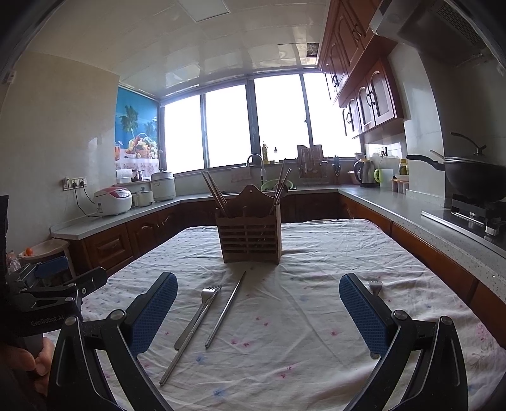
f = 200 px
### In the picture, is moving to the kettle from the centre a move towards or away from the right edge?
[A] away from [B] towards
B

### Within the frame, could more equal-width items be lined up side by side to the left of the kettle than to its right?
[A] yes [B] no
A

